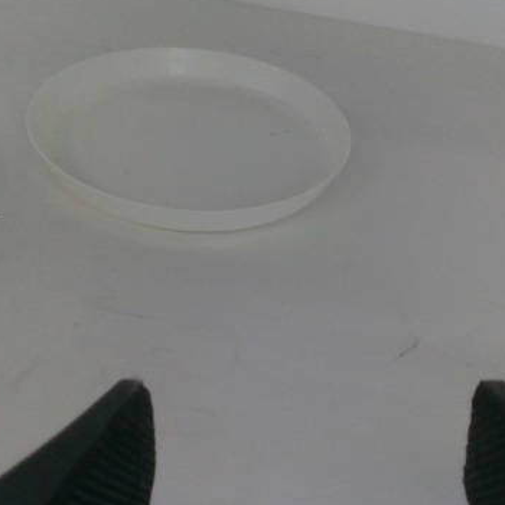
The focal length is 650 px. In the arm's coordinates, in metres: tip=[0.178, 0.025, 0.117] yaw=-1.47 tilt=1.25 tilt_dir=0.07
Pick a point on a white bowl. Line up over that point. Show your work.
White bowl: at (191, 134)
Going straight down, the gripper lands: below the image
Offset right in the image ≈ -0.054 m
Offset up in the image ≈ 0.288 m
Image right, in the arm's axes = (cos(yaw), sin(yaw)) = (cos(-1.47), sin(-1.47)) = (0.101, -0.995)
Image up, in the arm's axes = (-sin(yaw), cos(yaw)) = (0.995, 0.101)
Move = offset right * image right + offset up * image up = -0.054 * (0.101, -0.995) + 0.288 * (0.995, 0.101) = (0.281, 0.083) m
New position = tip + move = (0.178, 0.025) + (0.281, 0.083) = (0.459, 0.108) m
Length of the move = sqrt(0.281^2 + 0.083^2) = 0.293 m
Lined up to begin with (within 0.02 m)? 0.293 >= 0.02, so no
